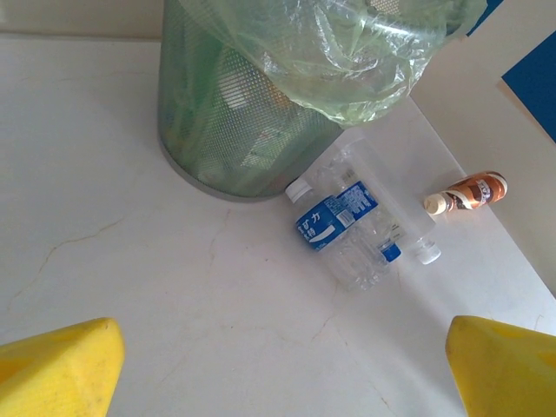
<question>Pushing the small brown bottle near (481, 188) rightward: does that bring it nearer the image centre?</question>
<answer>no</answer>
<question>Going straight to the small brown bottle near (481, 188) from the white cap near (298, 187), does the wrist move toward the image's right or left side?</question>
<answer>right</answer>
